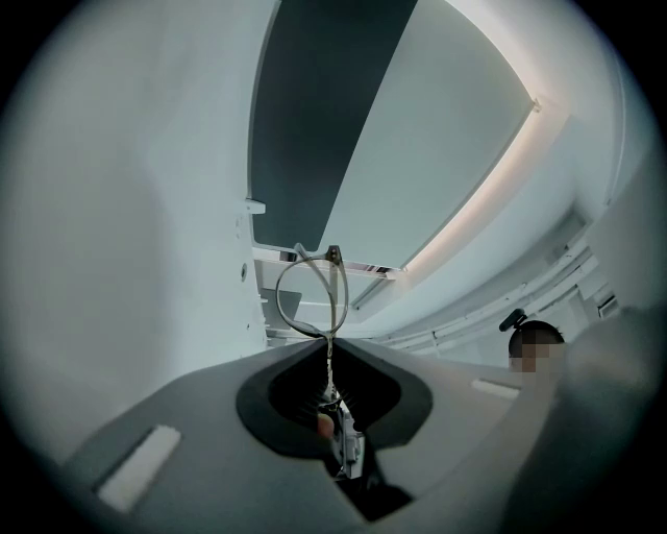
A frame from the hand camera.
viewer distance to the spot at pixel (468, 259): 802 millimetres.
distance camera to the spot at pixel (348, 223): 724 millimetres.
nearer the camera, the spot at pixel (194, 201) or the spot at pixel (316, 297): The spot at pixel (194, 201).
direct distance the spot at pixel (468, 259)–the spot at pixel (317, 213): 978 millimetres.
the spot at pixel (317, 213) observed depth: 448 millimetres.
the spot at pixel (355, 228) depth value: 752 millimetres.
